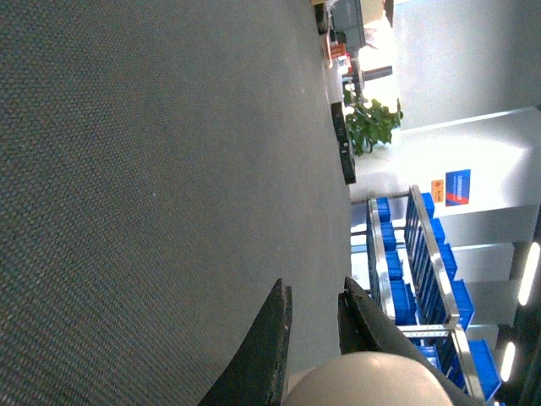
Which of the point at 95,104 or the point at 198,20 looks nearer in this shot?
the point at 95,104

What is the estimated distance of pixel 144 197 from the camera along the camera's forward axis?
0.158m

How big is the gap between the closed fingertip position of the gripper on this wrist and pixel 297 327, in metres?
0.299

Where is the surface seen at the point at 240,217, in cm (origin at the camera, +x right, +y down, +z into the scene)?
(-3.0, 0.5, 26.9)

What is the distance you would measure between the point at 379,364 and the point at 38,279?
0.341 feet

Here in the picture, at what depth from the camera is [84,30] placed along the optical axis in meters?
0.137

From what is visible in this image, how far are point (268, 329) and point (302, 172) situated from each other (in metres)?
0.474

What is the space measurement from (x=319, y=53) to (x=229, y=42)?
2.736ft

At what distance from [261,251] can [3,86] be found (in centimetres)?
22.6

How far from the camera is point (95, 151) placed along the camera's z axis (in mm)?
134

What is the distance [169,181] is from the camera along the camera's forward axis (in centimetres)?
17.9

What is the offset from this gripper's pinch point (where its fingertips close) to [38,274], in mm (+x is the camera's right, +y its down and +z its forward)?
(-85, -3, 6)

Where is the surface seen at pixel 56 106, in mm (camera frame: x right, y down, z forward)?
(-79, -38, 120)

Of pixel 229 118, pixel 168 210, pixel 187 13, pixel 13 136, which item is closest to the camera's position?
pixel 13 136

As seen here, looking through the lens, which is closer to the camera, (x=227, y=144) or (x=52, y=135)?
(x=52, y=135)

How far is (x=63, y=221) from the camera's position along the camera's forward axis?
0.117 m

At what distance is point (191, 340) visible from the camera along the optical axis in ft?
0.592

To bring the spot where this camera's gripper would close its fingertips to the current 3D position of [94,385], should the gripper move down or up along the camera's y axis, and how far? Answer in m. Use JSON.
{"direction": "down", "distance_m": 0.040}

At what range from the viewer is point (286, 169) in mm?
445

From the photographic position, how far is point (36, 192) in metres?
0.109

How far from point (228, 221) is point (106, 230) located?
11.7 cm

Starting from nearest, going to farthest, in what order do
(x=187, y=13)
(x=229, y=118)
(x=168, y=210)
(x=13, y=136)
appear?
(x=13, y=136)
(x=168, y=210)
(x=187, y=13)
(x=229, y=118)

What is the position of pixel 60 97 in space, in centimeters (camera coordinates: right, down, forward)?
(-7.9, -4.1, 12.2)

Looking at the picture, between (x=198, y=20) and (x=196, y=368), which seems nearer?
(x=196, y=368)

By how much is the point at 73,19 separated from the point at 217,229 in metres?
0.135

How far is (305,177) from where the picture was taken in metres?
0.569

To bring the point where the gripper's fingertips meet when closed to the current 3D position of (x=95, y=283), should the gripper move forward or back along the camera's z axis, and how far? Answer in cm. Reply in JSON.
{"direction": "forward", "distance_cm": 2.5}
